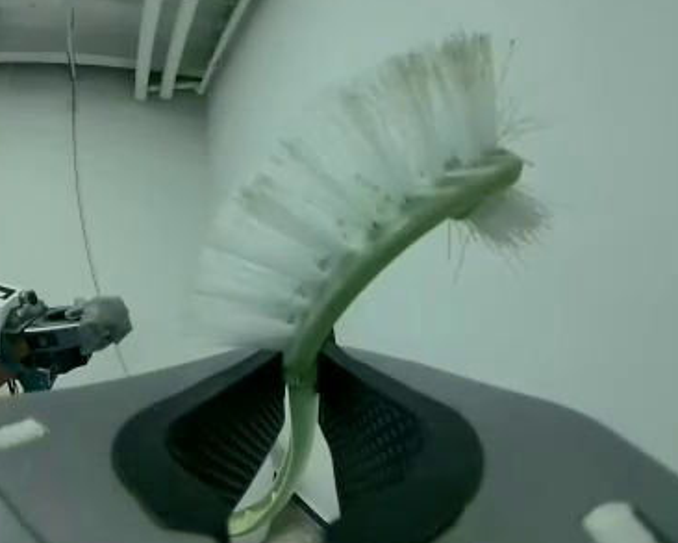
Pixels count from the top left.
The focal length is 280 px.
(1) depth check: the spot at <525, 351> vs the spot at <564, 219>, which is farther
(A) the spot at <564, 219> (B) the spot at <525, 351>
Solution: (B) the spot at <525, 351>
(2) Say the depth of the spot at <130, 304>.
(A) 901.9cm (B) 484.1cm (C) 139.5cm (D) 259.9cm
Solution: (C) 139.5cm
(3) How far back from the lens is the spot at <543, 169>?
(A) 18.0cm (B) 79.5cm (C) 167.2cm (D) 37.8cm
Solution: (D) 37.8cm
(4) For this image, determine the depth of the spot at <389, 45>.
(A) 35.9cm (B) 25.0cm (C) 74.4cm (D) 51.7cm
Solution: (D) 51.7cm
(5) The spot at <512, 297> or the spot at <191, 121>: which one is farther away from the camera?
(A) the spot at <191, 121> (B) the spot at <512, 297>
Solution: (A) the spot at <191, 121>
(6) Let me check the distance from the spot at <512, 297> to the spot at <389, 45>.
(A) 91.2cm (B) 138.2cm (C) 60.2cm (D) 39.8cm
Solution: (C) 60.2cm
